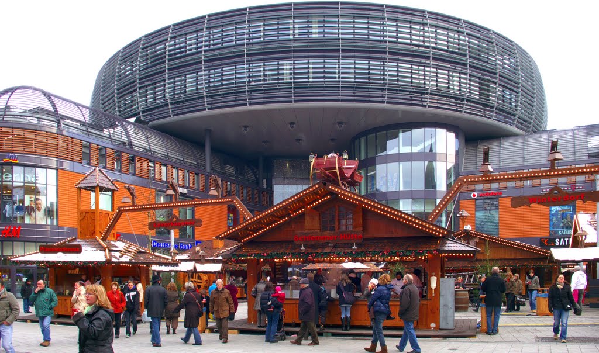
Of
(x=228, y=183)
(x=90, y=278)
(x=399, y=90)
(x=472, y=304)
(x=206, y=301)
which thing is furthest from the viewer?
(x=228, y=183)

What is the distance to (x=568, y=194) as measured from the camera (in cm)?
1781

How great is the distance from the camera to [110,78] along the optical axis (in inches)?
2267

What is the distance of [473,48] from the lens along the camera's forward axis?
49.7m

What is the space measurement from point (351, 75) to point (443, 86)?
742 centimetres

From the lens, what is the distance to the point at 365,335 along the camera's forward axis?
1662 centimetres

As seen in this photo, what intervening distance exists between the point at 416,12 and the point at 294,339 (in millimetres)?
37032

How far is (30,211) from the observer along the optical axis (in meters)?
38.5

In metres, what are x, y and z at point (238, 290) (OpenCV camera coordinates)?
(-3.48, 6.58, 35.66)

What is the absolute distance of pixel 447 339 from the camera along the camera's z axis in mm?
15594

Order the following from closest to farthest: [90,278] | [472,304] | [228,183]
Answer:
[90,278], [472,304], [228,183]

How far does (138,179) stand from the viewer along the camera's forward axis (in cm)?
4756

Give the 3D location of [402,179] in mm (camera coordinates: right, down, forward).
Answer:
(8442, 216, 50969)

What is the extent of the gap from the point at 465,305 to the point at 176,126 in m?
36.4

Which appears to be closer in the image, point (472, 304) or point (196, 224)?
point (196, 224)

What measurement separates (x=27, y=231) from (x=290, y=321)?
2565 centimetres

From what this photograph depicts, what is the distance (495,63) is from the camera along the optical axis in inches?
2015

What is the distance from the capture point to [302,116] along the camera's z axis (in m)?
51.4

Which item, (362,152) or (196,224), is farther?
(362,152)

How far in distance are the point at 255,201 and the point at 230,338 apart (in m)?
48.5

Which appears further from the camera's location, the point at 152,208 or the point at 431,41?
the point at 431,41

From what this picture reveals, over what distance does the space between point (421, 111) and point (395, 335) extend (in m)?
34.1

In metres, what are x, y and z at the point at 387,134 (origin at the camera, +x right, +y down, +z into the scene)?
(7.49, -3.56, 52.75)
